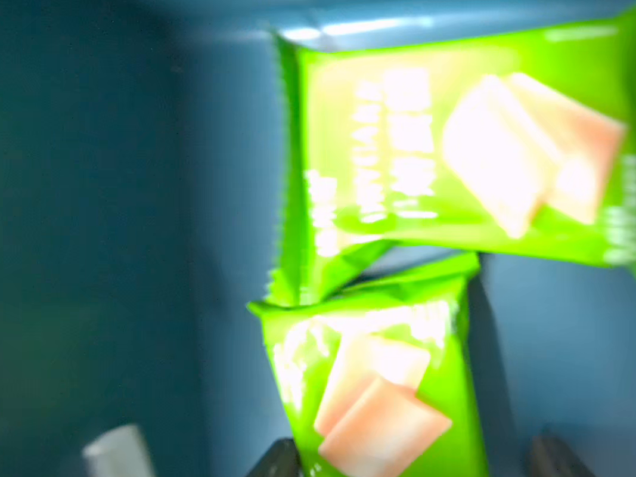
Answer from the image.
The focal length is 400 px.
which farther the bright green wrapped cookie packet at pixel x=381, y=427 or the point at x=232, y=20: point at x=232, y=20
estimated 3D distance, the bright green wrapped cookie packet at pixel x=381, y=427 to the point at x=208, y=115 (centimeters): 8
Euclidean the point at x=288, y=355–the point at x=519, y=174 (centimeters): 6
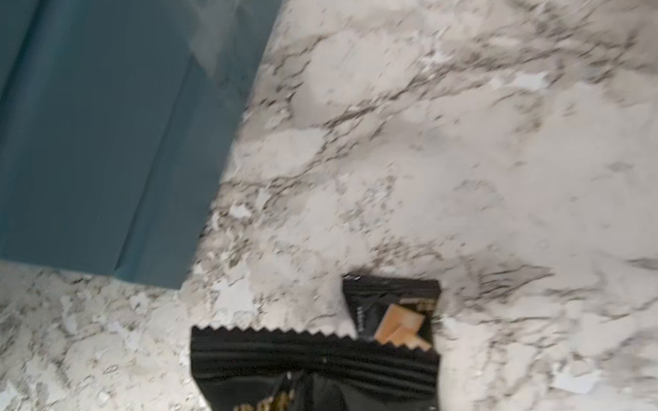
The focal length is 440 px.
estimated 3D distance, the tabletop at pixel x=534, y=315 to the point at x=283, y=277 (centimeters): 14
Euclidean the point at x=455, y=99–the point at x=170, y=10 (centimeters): 17
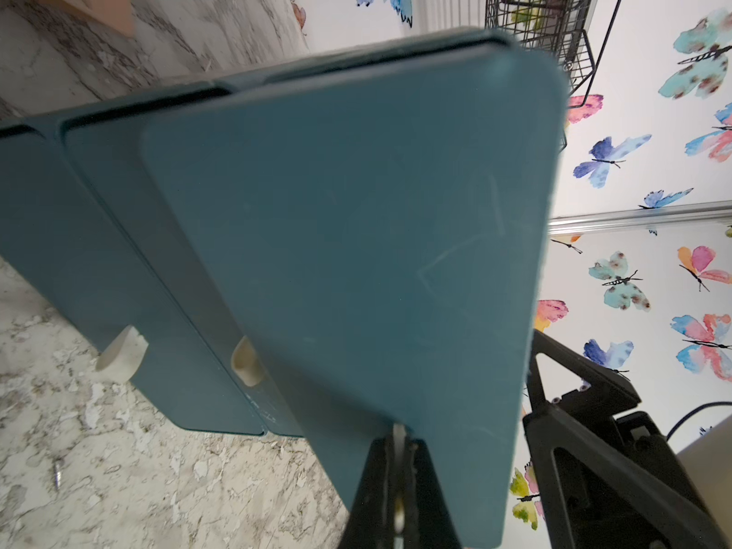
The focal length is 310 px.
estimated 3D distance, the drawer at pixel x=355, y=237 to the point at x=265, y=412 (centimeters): 17
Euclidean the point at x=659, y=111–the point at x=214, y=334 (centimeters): 76
